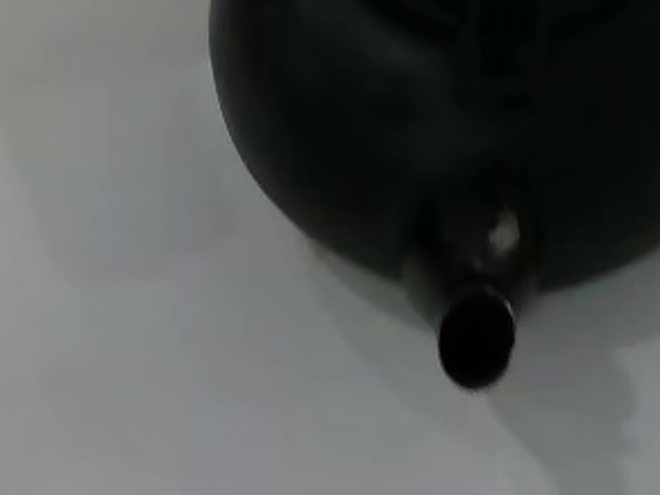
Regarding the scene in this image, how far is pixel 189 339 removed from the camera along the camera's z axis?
33.0 centimetres

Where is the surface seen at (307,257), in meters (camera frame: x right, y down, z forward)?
(-0.006, 0.003, 0.339)

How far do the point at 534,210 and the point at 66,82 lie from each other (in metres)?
0.154

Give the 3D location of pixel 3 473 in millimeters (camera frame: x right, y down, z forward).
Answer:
(-75, 52, 316)

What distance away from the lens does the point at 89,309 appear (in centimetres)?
33.6

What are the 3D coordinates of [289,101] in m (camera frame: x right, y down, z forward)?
(-0.008, -0.030, 0.281)

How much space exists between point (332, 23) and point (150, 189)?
0.313 ft

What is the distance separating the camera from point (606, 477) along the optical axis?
0.307 meters

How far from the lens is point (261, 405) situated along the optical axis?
321mm

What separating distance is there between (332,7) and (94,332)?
0.107 metres

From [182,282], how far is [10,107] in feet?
0.237

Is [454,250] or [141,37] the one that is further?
[141,37]

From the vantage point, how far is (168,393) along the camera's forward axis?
324 millimetres

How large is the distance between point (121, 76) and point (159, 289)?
0.066 metres

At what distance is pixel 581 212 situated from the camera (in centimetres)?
27.3

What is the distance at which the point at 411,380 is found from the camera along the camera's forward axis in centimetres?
32.1

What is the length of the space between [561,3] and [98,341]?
0.139 meters

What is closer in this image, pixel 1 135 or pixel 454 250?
pixel 454 250

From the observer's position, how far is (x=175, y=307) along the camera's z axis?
33.5 cm

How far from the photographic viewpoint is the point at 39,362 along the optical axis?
1.081 feet
